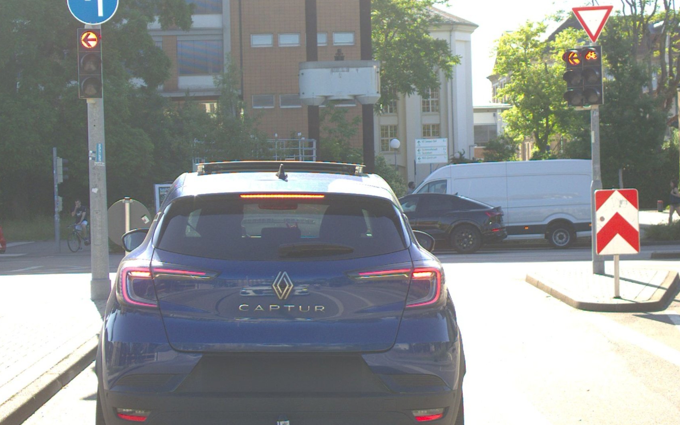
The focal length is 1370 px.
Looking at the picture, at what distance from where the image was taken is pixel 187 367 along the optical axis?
20.3 ft

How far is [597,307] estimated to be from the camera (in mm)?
15723

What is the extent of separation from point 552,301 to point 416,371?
11.0m

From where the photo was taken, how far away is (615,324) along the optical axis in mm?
14400

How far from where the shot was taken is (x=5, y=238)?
126 ft

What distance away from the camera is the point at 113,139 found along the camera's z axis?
5499 cm

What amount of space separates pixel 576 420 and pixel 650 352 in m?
3.50

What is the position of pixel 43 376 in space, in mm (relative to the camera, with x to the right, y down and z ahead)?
(-2108, 1160, 9768)

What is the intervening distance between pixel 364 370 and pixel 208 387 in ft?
2.31

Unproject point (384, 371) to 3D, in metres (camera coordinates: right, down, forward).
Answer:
(0.20, 0.71, 6.21)

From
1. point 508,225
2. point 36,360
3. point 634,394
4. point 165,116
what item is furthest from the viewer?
point 165,116

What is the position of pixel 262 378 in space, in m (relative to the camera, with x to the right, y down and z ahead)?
(-0.35, 0.75, 6.22)

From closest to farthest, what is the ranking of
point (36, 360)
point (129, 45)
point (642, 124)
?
point (36, 360) < point (642, 124) < point (129, 45)

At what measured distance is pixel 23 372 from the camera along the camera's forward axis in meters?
10.1

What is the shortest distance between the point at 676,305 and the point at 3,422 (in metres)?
10.3

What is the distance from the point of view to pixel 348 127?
68833mm

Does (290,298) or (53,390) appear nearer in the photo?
(290,298)

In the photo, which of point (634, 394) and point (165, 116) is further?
point (165, 116)

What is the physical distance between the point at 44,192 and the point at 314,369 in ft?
204

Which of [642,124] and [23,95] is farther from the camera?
[23,95]

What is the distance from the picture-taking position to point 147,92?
6566 cm

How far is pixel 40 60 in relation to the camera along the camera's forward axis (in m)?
55.3

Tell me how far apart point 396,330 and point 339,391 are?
38 centimetres
